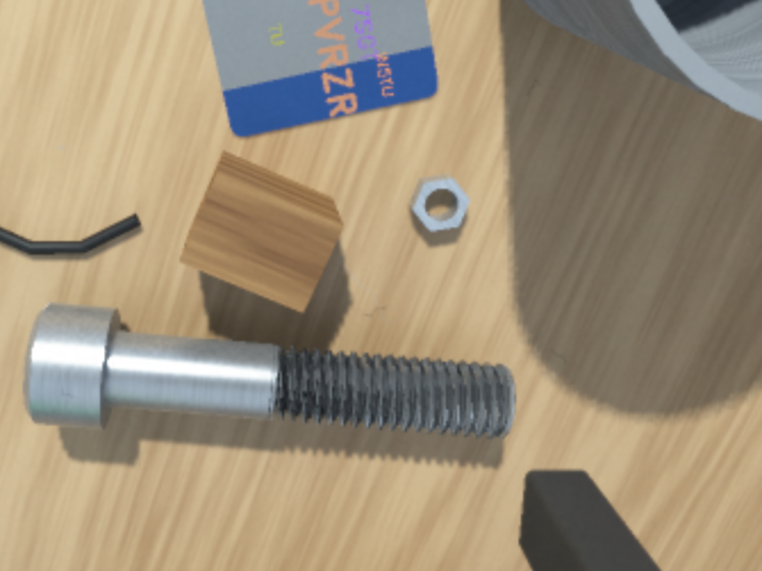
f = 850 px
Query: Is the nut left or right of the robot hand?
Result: Right.
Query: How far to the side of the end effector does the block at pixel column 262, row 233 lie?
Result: Right by 1.3 centimeters.
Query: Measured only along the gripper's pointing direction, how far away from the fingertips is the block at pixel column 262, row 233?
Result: Roughly 7.2 centimeters.
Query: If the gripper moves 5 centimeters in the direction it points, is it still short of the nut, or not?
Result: Yes.
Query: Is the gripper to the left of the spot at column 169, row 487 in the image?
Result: No.
